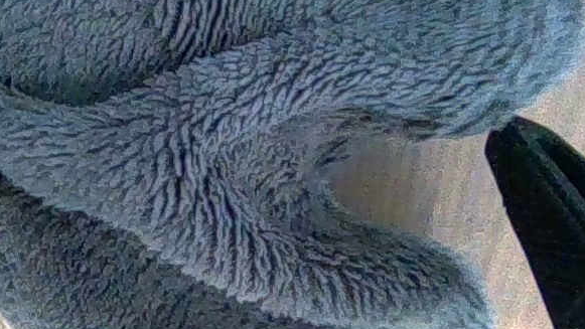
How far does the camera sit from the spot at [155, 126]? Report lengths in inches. 4.3 inches
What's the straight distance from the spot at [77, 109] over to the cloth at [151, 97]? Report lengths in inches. 0.5 inches
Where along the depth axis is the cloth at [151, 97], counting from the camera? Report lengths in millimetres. 109 millimetres
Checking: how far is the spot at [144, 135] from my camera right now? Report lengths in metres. 0.108 metres
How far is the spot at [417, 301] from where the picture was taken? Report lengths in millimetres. 130 millimetres
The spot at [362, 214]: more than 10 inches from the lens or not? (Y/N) N
